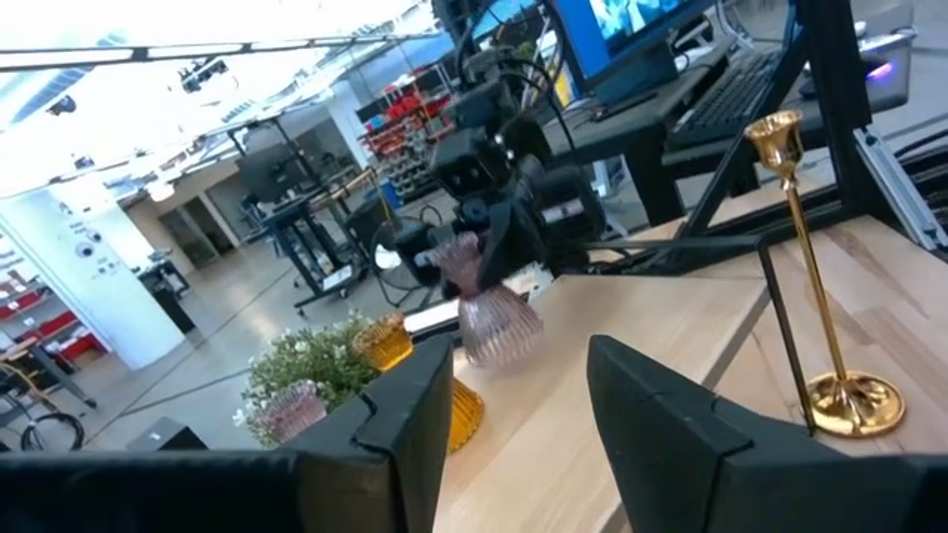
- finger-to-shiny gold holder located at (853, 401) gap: 386 mm
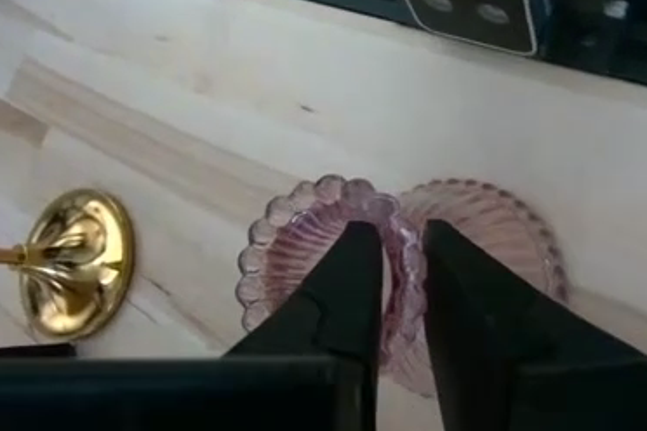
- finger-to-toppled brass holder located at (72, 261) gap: 200 mm
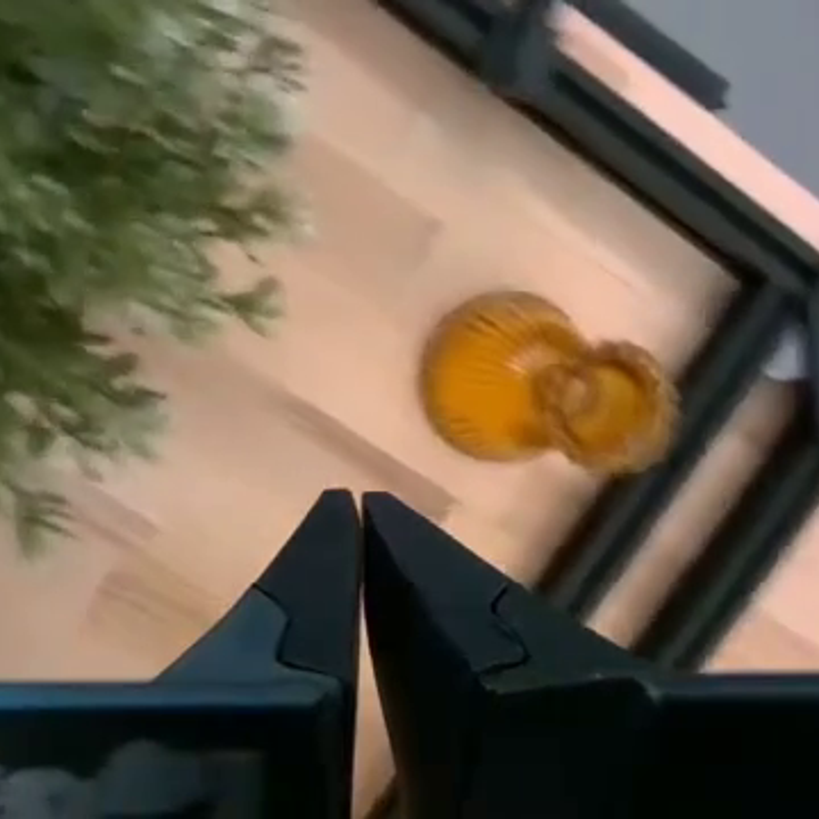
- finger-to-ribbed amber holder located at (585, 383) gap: 141 mm
